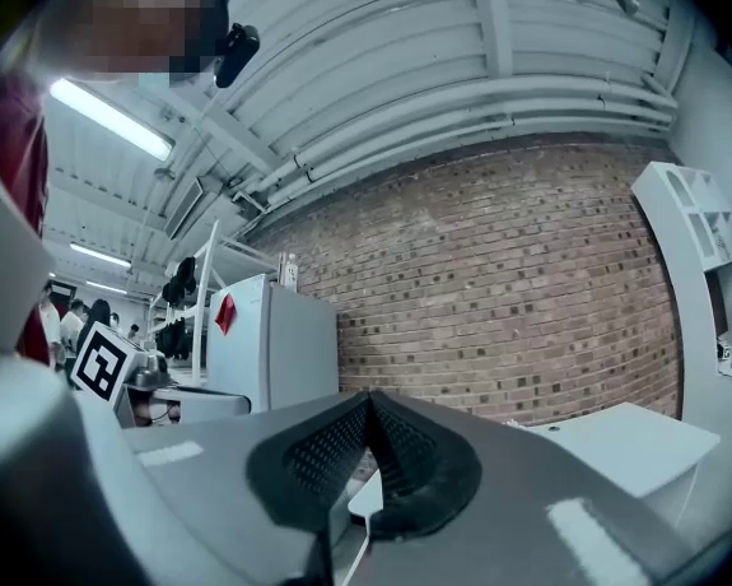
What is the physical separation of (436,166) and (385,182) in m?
0.386

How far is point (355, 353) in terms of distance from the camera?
3.645 feet

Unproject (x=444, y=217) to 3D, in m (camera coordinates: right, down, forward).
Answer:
(0.467, -0.453, 1.053)

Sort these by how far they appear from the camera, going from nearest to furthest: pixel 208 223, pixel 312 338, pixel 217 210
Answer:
pixel 312 338
pixel 217 210
pixel 208 223

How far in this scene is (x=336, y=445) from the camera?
0.242ft

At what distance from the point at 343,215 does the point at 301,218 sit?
49.0 cm

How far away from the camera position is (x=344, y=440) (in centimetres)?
8.0

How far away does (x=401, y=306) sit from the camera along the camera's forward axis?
1.055 meters

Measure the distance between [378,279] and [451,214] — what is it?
587 mm

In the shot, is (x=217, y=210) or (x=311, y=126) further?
(x=217, y=210)

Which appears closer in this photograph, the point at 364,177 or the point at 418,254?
the point at 418,254

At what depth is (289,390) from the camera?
708mm

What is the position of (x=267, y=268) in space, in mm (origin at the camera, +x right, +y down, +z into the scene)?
(-783, -200, 1440)

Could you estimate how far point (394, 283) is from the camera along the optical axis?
1.106m

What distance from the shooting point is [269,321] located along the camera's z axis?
0.693m

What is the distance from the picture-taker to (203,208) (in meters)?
1.605

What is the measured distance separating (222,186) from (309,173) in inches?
41.57

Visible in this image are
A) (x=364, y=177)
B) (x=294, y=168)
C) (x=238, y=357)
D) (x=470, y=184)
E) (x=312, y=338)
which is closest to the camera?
(x=238, y=357)

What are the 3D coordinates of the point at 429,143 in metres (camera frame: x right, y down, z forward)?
(0.420, -1.005, 1.064)

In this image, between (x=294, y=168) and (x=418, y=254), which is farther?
(x=294, y=168)

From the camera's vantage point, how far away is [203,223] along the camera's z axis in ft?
5.722

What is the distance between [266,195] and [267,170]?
24.4 centimetres

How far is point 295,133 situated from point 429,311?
174.7 centimetres
